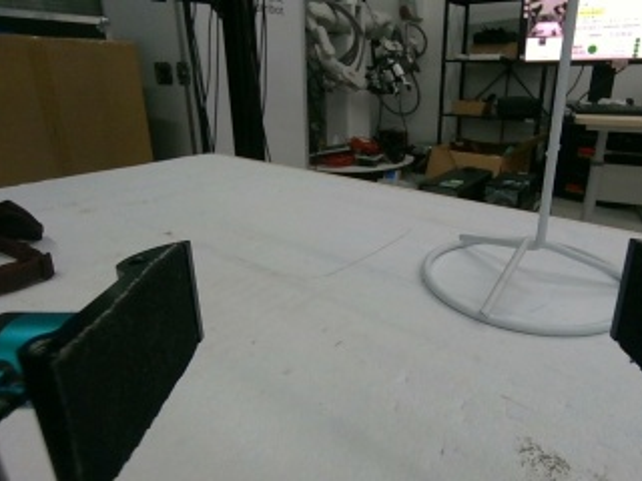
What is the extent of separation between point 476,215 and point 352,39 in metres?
3.054

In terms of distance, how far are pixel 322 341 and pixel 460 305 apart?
86 millimetres

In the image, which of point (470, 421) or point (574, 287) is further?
point (574, 287)

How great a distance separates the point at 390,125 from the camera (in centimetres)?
376.5

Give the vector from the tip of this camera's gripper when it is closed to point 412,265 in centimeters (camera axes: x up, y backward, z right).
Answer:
(-1.2, -20.4, 4.8)

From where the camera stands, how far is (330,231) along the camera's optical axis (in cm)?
38.5

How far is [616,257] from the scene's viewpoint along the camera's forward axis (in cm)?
31.1

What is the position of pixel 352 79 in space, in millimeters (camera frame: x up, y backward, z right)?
(1093, -2936, 215)

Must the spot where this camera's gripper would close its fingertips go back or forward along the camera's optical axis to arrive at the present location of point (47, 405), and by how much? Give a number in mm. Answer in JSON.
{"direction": "back", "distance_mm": 54}

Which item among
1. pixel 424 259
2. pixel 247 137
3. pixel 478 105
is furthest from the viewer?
pixel 478 105

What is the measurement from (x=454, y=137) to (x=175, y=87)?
210.7cm

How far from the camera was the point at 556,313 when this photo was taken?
0.246 metres

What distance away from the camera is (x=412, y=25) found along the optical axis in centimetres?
338.2

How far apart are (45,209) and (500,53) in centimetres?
304.2

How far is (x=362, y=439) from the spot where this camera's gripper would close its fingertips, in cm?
9.4

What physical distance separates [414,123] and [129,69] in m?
2.343

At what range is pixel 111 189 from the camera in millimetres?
546

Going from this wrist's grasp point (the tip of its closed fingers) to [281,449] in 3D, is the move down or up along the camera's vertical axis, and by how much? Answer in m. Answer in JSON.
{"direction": "down", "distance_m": 0.074}

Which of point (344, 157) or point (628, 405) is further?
point (344, 157)

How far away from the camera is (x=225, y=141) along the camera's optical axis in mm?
1769

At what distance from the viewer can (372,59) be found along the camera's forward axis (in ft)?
10.652

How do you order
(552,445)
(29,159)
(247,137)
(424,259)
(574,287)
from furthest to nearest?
1. (29,159)
2. (247,137)
3. (424,259)
4. (574,287)
5. (552,445)

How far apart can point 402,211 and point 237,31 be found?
4.075ft

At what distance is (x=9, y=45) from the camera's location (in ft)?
5.448

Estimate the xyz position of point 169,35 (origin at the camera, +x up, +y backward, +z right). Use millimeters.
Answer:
(1015, -2210, -740)

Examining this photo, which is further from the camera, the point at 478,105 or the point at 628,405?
the point at 478,105

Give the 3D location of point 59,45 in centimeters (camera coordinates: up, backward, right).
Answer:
(75.5, -176.2, -100.3)
